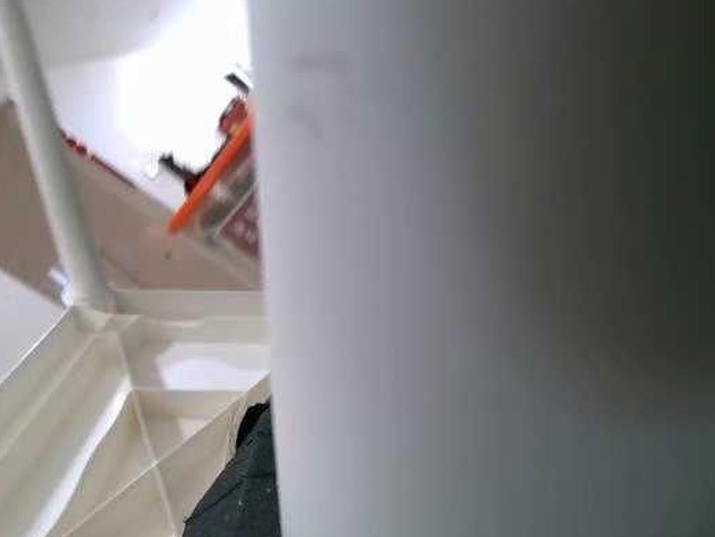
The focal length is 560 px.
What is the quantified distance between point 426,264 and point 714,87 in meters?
0.025

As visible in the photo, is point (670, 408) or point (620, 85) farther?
point (670, 408)

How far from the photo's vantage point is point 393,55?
40 millimetres

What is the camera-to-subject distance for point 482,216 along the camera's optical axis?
44 mm

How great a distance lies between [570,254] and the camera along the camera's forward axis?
0.040 metres

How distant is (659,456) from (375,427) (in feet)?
0.101

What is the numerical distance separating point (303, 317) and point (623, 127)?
31 mm

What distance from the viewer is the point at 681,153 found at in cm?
4.4

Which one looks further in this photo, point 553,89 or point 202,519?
point 202,519

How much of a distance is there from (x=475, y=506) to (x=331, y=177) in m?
0.036

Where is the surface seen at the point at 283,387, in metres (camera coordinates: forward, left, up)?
(0.060, 0.008, -0.013)

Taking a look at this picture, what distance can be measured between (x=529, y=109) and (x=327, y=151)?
0.016 metres

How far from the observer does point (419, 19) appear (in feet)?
0.121

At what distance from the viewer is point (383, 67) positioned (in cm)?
4.0

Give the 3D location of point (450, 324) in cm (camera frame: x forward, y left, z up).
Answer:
(4.9, -0.8, -0.5)

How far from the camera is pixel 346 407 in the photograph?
2.15 inches

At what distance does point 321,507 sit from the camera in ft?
0.207

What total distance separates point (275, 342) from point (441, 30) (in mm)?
35

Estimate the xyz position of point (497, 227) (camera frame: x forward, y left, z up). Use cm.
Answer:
(4.4, -1.1, 0.3)

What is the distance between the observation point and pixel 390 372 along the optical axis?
5.2 centimetres
